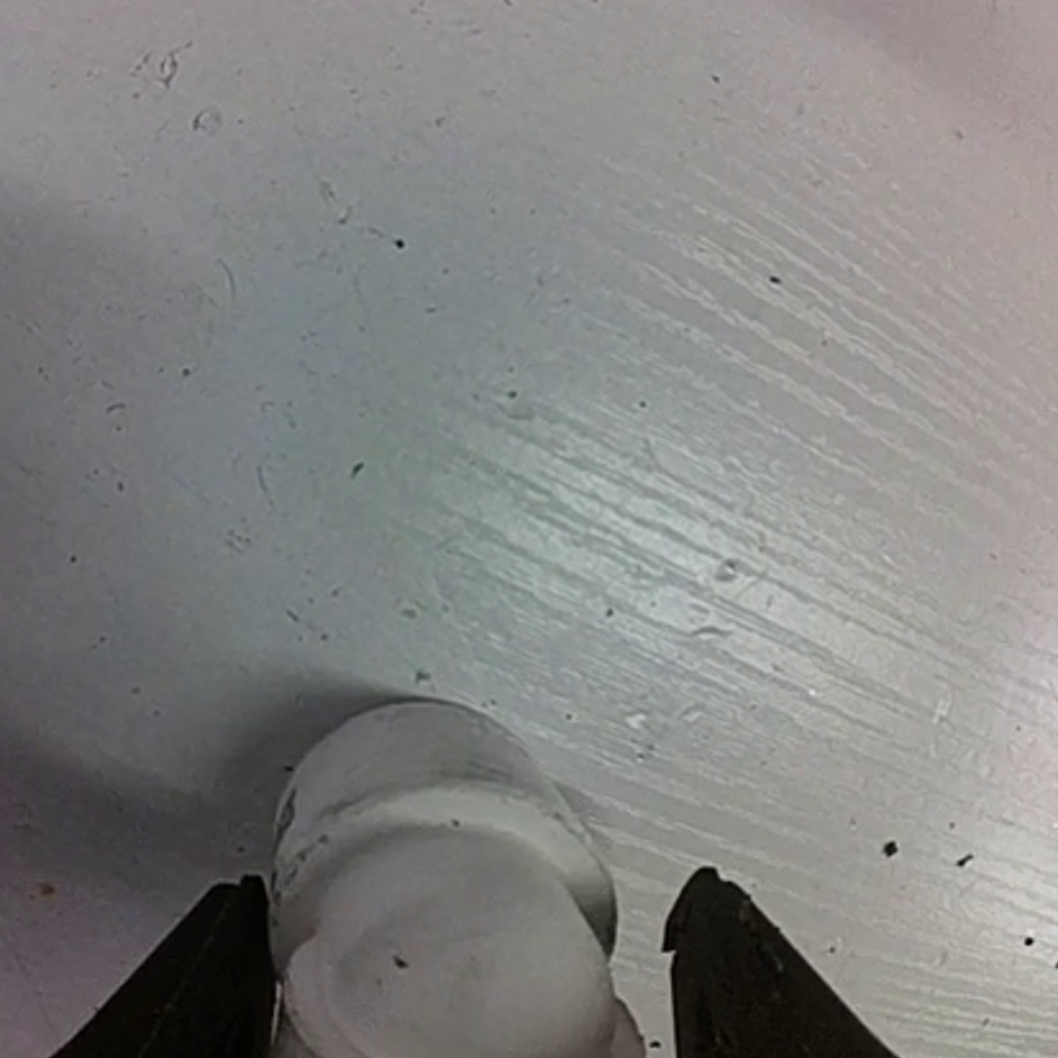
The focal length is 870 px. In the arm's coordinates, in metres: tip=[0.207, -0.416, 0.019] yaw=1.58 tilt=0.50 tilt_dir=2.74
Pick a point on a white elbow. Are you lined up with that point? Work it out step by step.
White elbow: pixel (436, 892)
Spot straight below the gripper: (488, 920)
Error right in the image ~ -0.009 m
Error up in the image ~ 0.015 m
Image right, in the arm's axes = (cos(yaw), sin(yaw)) = (cos(1.58), sin(1.58)) = (-0.009, 1.000)
Image up, in the arm's axes = (-sin(yaw), cos(yaw)) = (-1.000, -0.009)
Move = error right * image right + error up * image up = -0.009 * (-0.009, 1.000) + 0.015 * (-1.000, -0.009) = (-0.015, -0.009) m
Goal = tip + move = (0.207, -0.416) + (-0.015, -0.009) = (0.192, -0.425) m
Length of the move = sqrt((-0.015)**2 + (-0.009)**2) = 0.017 m
Lined up (within 0.02 m)? 0.017 < 0.02, so yes
